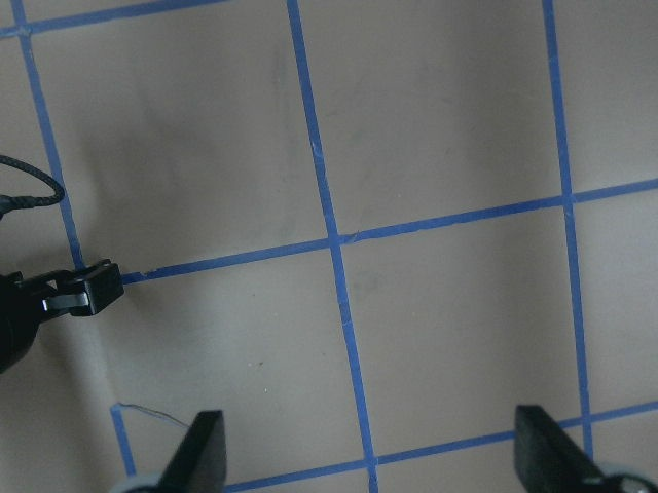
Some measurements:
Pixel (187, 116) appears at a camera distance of 445 mm.
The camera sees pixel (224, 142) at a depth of 451 mm.
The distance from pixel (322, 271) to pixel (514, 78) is 263 mm.
